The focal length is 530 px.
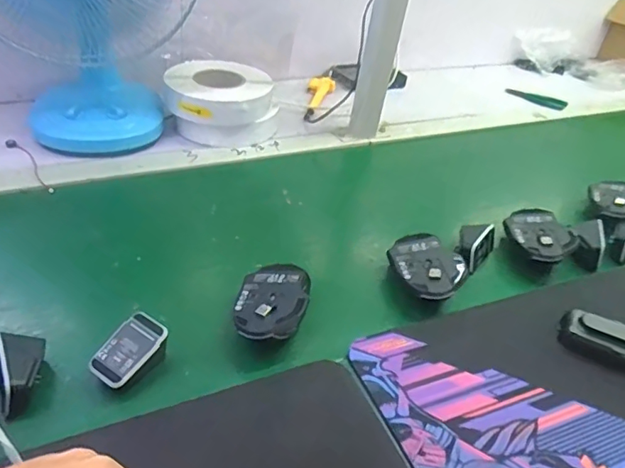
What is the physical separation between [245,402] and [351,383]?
0.106m

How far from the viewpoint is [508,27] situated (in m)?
1.285

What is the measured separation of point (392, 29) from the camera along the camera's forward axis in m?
0.813

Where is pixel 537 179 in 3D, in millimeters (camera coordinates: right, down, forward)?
(523, -128, 1273)

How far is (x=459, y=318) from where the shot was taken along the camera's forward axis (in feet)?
1.924

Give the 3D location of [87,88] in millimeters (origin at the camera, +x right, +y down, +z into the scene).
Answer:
(-339, -219, 785)

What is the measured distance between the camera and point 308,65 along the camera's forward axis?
1.113 metres

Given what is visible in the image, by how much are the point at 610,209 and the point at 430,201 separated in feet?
1.404

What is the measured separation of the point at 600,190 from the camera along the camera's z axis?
814mm

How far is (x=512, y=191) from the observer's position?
126.7 centimetres

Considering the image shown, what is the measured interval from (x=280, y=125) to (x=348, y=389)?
20.63 inches

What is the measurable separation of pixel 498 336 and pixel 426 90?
27.14 inches

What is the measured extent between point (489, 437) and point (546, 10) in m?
1.162

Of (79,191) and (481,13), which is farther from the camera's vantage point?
(481,13)

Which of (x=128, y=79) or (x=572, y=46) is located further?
(x=572, y=46)

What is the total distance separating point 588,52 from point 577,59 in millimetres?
50

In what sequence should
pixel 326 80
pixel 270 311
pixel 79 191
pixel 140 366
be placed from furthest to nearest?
pixel 326 80, pixel 79 191, pixel 270 311, pixel 140 366

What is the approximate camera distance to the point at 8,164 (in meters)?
0.786

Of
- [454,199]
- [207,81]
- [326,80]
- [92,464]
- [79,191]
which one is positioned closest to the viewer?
[92,464]

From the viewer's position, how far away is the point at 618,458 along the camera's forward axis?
49.2cm

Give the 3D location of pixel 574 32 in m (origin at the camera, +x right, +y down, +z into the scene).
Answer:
(0.647, -0.500, 1.357)

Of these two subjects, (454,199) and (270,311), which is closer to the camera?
(270,311)

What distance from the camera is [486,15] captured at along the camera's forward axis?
125.2 cm
